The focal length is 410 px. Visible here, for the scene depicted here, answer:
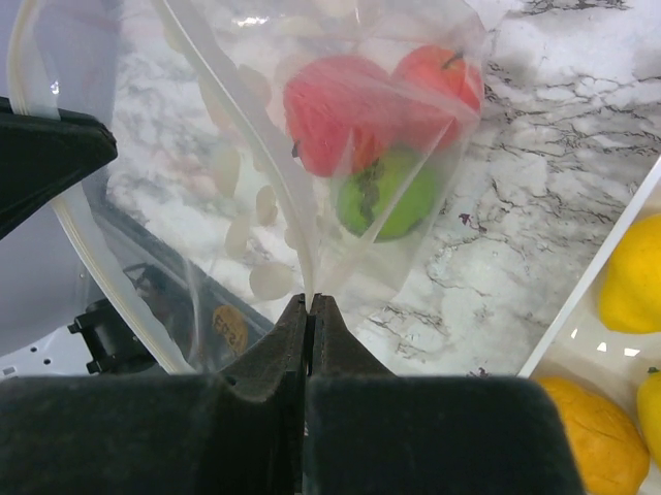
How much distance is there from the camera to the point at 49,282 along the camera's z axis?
69.1cm

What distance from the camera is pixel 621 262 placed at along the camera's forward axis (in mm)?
239

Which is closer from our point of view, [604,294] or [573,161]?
[604,294]

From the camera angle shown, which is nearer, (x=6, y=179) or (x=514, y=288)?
(x=6, y=179)

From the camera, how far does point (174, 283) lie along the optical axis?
0.56 metres

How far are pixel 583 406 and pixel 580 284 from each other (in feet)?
0.33

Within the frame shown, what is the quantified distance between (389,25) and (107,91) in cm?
44.0

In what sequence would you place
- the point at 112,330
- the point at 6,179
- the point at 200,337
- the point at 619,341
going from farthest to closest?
the point at 200,337 → the point at 112,330 → the point at 619,341 → the point at 6,179

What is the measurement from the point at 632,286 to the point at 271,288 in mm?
347

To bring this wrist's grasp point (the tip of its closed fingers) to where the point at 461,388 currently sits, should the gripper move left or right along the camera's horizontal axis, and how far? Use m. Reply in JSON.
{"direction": "right", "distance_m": 0.016}

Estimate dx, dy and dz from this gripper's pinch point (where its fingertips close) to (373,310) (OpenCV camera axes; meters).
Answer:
(0.045, 0.040, 0.252)

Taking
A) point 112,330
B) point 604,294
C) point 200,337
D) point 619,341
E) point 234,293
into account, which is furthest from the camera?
point 200,337

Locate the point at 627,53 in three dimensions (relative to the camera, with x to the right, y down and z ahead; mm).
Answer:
(191, -128, 260)

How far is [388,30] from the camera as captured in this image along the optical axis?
34.7cm

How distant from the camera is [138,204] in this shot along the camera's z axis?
0.58 meters

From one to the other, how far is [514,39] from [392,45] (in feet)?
0.33

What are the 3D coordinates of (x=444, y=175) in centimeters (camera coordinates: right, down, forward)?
(9.3, -6.2, 33.8)

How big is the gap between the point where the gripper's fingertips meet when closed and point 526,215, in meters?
0.23

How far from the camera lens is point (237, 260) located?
19.61 inches

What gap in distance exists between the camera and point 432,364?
37.7cm

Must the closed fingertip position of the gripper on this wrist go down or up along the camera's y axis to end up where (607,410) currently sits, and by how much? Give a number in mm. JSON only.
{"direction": "down", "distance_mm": 88}

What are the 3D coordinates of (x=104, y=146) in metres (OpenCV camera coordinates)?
(-0.083, -0.038, 0.146)

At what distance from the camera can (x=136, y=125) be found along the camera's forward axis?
21.80 inches

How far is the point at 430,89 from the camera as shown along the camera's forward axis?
1.097ft

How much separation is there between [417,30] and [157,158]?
1.229 ft

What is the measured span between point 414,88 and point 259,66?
180 mm

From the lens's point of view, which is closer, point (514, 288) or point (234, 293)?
point (514, 288)
